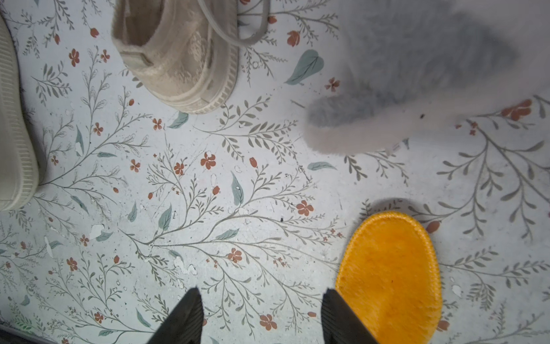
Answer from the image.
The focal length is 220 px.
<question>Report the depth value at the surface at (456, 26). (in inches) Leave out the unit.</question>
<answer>3.1</answer>
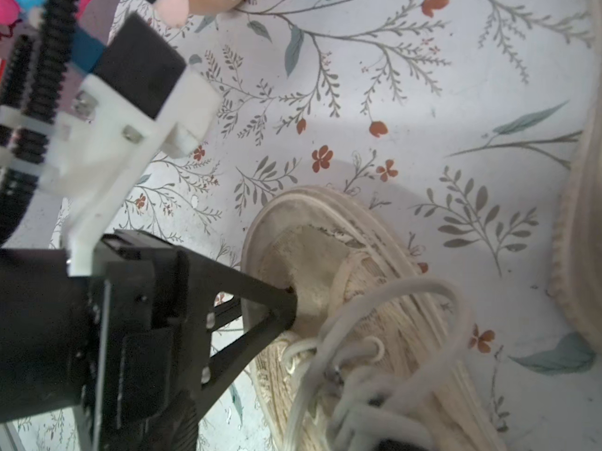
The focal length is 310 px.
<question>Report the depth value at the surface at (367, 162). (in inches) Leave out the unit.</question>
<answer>7.8</answer>
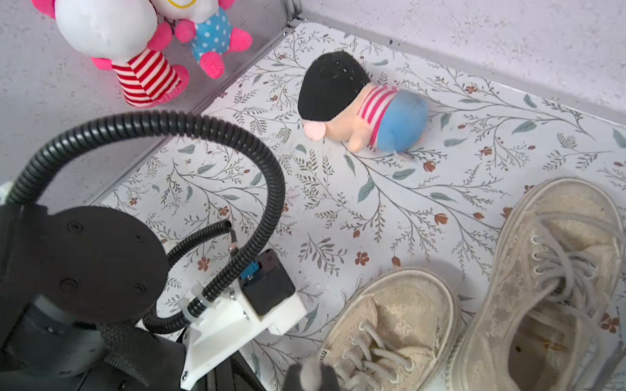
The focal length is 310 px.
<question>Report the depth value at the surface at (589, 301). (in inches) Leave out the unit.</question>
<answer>9.3</answer>
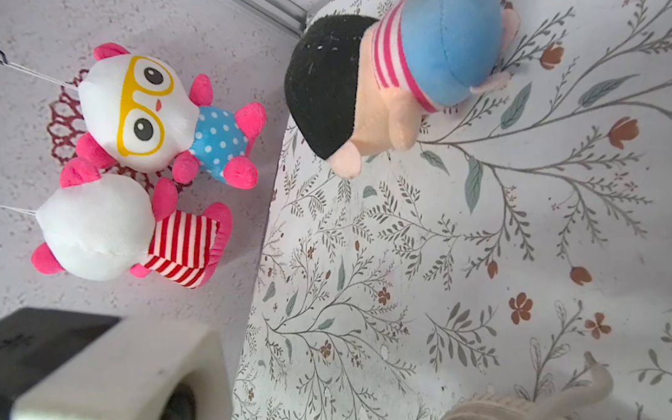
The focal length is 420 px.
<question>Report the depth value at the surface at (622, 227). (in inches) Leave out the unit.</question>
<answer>7.9</answer>
